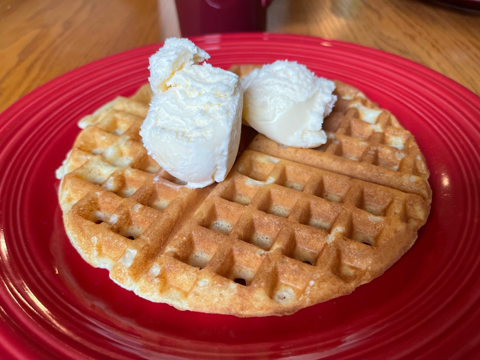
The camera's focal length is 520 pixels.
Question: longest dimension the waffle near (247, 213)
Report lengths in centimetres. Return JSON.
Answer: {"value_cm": 18.1}

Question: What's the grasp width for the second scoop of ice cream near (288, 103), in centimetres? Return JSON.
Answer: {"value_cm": 5.0}

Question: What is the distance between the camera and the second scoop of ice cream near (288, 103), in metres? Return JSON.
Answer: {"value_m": 0.279}

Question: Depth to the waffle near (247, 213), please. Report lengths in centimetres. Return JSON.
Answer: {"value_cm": 25.7}

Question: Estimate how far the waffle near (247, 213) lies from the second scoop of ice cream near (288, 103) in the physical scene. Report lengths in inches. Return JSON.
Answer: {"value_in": 2.6}

